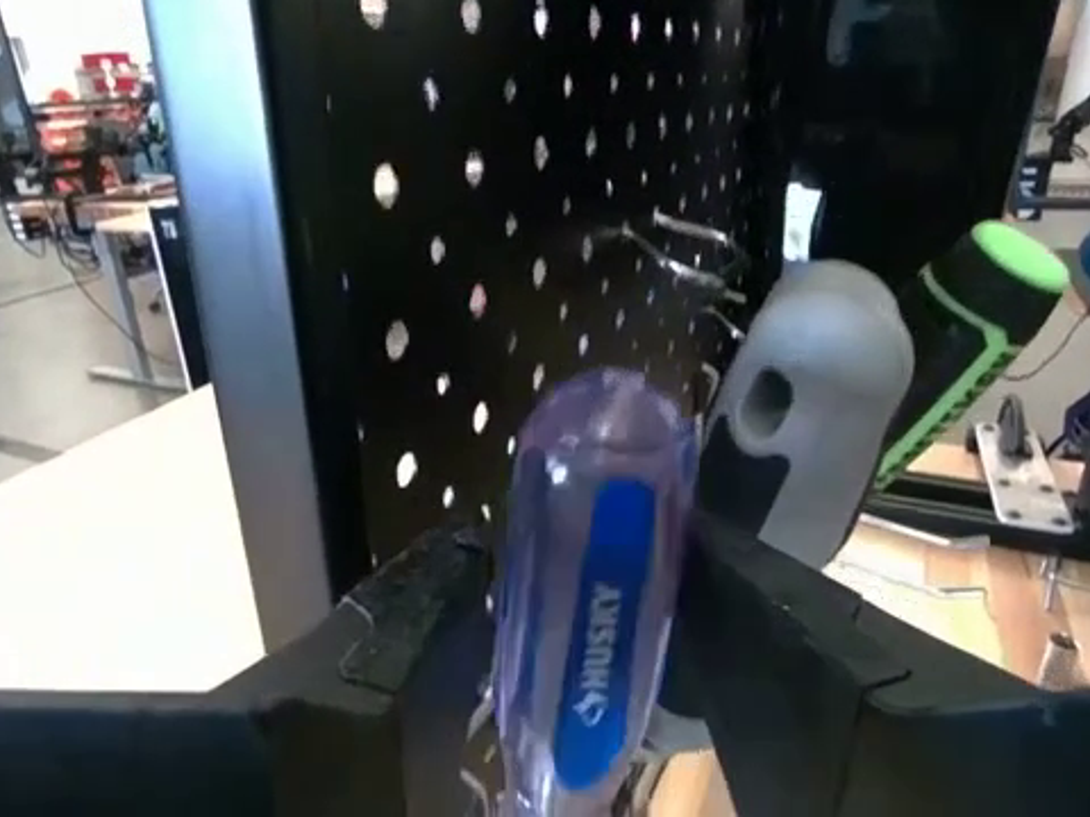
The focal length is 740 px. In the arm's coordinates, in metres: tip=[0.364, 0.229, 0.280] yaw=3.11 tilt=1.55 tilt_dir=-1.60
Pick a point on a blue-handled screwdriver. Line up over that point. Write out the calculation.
Blue-handled screwdriver: at (591, 602)
Going straight down, the gripper lands at: (590, 542)
Gap right in the picture ≈ -0.001 m
Gap up in the picture ≈ -0.011 m
Picture right, in the arm's axes = (cos(yaw), sin(yaw)) = (cos(3.11), sin(3.11)) = (-1.000, 0.032)
Picture up, in the arm's axes = (-sin(yaw), cos(yaw)) = (-0.032, -1.000)
Move = gap right × picture right + gap up × picture up = -0.001 × (-1.000, 0.032) + (-0.011) × (-0.032, -1.000) = (0.001, 0.011) m
New position = tip + move = (0.364, 0.229) + (0.001, 0.011) = (0.365, 0.240) m
Length of the move = √(0.001² + 0.011²) = 0.011 m
Already lined up (within 0.02 m)? 0.011 < 0.02, so yes
